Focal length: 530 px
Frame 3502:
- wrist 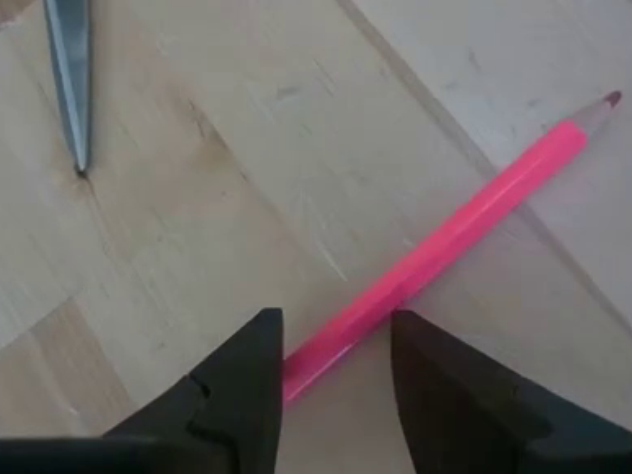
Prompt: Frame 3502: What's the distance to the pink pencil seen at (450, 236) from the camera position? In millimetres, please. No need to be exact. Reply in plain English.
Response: It's roughly 111 mm from the lens.

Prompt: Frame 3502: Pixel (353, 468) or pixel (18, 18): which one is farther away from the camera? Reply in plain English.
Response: Pixel (18, 18) is deeper.

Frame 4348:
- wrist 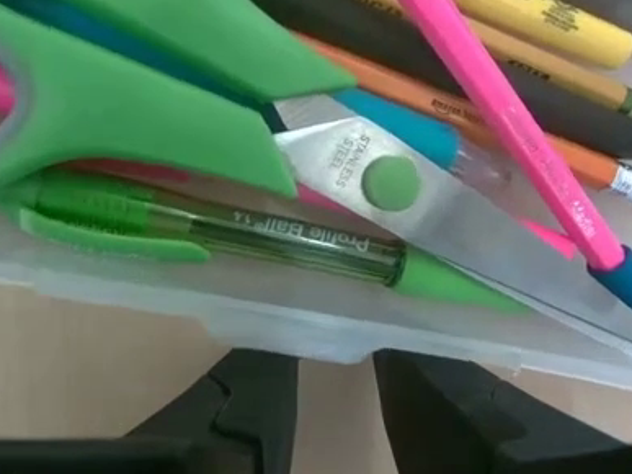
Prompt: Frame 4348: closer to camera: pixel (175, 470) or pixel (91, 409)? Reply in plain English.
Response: Pixel (175, 470) is nearer the lens.

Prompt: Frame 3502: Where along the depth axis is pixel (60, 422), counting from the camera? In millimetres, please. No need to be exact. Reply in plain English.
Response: It's roughly 122 mm from the lens.

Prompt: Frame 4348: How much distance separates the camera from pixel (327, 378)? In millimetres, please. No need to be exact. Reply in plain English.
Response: I'd estimate 112 mm.

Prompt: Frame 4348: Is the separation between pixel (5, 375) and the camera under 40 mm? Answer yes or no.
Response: no

